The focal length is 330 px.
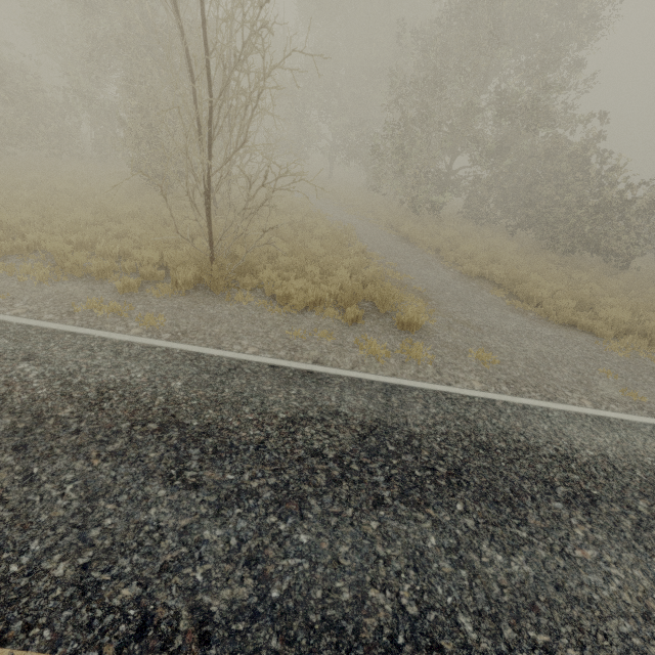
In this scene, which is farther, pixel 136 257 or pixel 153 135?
pixel 153 135

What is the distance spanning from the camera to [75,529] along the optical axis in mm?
2643

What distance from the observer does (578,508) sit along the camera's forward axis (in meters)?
3.59

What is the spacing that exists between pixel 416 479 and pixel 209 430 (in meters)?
2.38

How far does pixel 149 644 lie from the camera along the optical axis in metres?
2.14

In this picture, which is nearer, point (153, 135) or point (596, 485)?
point (596, 485)

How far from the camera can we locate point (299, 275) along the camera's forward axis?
894cm

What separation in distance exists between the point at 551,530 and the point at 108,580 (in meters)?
3.96

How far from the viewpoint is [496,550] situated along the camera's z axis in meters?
3.04

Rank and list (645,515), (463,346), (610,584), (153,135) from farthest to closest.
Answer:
(153,135)
(463,346)
(645,515)
(610,584)

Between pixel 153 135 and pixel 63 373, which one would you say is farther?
pixel 153 135

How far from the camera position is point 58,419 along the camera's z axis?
11.6ft

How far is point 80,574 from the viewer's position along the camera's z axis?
239 centimetres

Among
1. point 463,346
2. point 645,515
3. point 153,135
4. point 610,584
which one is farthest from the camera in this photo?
point 153,135

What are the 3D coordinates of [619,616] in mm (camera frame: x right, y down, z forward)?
(2420, 2395, 2713)

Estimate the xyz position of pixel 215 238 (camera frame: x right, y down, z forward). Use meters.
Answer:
(-3.55, -2.80, 10.38)

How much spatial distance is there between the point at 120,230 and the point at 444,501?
10615 mm

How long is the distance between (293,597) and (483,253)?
45.7 ft

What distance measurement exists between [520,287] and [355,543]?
1036cm

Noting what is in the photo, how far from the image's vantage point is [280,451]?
3.63 metres

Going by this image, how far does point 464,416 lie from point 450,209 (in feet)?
78.7

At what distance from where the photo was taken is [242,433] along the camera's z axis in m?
3.78

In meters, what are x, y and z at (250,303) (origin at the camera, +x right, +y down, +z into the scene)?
(-1.68, -0.52, 7.14)
